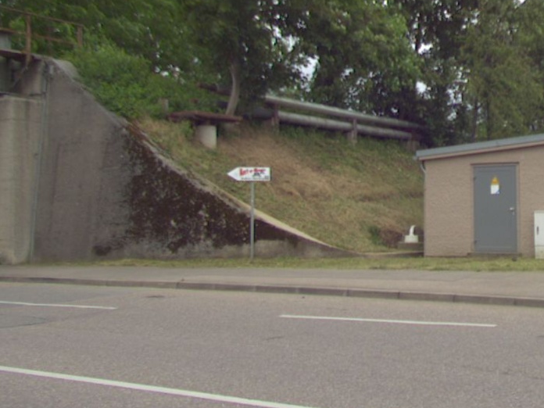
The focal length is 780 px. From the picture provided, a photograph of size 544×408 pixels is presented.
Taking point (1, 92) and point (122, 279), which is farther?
point (1, 92)

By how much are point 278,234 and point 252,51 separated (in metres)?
6.20

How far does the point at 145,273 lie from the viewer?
19334 mm

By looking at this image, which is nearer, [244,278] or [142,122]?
[244,278]

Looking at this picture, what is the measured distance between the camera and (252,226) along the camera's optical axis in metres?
19.0

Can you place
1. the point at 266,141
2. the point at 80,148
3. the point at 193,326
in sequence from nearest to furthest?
1. the point at 193,326
2. the point at 80,148
3. the point at 266,141

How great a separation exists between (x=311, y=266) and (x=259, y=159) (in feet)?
18.1

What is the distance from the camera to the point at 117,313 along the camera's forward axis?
42.4ft

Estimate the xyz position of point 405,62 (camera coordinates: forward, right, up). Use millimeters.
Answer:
(31516, 5481, 5658)

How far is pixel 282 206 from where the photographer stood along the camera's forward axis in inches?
864

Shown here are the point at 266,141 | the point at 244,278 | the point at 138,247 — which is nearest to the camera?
the point at 244,278

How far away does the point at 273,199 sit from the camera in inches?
865

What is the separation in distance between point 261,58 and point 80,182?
6108 mm

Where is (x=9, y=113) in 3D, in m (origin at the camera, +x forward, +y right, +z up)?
(22.30, -6.81, 2.34)

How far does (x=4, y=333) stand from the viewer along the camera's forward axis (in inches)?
433

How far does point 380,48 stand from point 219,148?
5.79 meters

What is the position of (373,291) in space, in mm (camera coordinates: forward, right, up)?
(12810, 1677, -1404)

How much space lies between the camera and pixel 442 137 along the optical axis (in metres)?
35.4

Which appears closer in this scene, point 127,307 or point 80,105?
point 127,307

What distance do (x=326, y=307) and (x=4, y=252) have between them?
1286cm

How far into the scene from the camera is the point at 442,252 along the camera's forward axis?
66.0 feet

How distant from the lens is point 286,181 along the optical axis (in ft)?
78.8

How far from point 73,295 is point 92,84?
7.90 m
